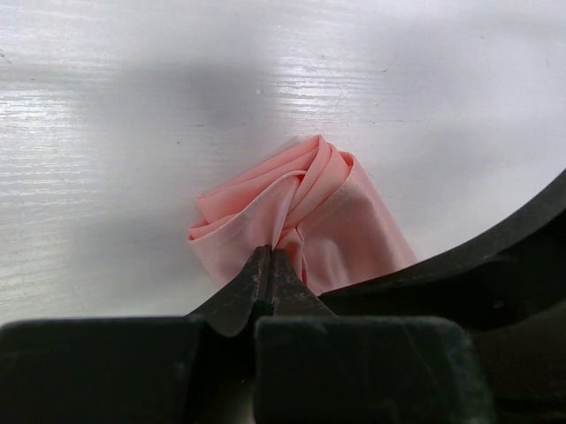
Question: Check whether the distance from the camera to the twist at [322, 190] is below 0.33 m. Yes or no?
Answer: Yes

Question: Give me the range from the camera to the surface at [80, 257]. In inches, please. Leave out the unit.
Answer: 5.6

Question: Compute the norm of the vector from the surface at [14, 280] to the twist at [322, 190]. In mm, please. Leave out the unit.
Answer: 130

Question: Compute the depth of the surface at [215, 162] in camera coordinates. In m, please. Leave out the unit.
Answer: 0.153

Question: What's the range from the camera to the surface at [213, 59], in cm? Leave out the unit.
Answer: 14.1

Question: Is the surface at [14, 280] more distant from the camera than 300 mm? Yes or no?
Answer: No

